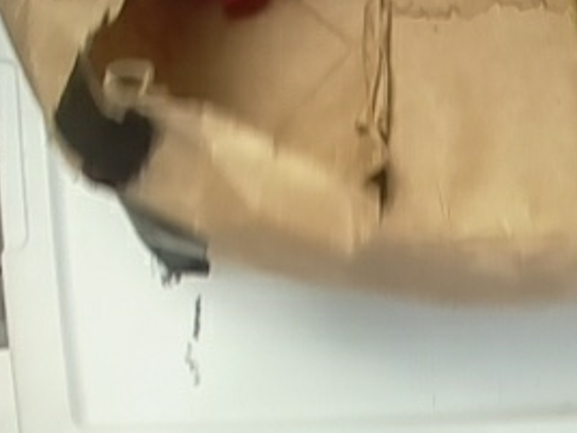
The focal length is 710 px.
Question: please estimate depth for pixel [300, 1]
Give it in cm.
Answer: Approximately 29.7 cm.

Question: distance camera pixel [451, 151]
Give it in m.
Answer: Approximately 0.279 m.

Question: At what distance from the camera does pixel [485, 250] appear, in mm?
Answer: Approximately 144 mm.

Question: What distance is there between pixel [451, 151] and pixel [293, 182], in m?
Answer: Approximately 0.132 m.

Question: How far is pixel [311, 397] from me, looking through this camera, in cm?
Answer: Approximately 28.3 cm.

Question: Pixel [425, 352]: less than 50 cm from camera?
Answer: Yes.

